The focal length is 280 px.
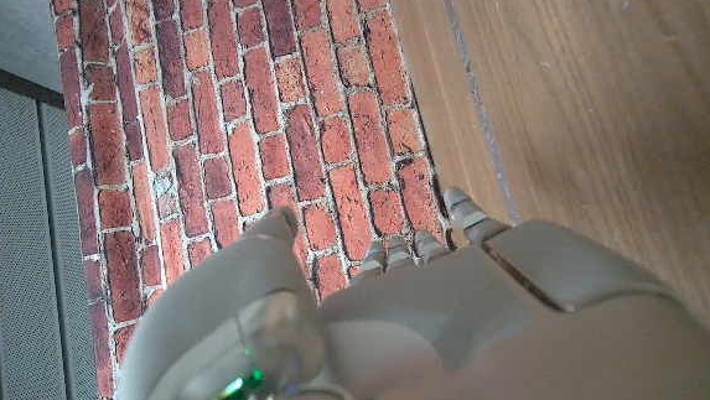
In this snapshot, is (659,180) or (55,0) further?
(55,0)

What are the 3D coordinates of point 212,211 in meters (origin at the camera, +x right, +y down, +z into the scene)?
(-0.309, 0.023, 0.603)

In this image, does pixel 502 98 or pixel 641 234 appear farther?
pixel 502 98

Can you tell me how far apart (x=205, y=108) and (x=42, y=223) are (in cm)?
98.7

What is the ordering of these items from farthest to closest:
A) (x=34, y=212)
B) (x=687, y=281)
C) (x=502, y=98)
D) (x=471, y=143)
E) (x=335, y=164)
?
(x=34, y=212) > (x=335, y=164) > (x=471, y=143) > (x=502, y=98) > (x=687, y=281)

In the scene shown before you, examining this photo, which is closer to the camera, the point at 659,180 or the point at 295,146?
the point at 659,180

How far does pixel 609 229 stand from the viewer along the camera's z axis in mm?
150

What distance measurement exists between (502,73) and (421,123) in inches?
13.21

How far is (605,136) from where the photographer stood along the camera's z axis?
0.453 ft

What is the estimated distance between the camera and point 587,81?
0.462ft

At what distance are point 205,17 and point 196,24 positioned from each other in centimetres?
2.4

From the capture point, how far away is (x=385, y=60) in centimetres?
57.2

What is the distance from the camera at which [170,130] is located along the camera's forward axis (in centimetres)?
63.7

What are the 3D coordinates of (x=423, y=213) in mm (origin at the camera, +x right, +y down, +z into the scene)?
(133, 25, 534)

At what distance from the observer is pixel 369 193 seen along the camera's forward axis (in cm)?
55.3

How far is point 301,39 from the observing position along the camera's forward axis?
23.71 inches

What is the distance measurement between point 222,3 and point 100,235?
55.8 centimetres

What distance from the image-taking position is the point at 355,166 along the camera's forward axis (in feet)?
1.840

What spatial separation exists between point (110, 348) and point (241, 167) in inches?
17.86

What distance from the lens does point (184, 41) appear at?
650 mm

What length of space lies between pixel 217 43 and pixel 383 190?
487 mm

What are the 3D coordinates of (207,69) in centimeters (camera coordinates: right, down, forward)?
(-33.3, -27.0, 63.2)

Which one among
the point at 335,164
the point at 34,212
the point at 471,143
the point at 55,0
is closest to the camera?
the point at 471,143
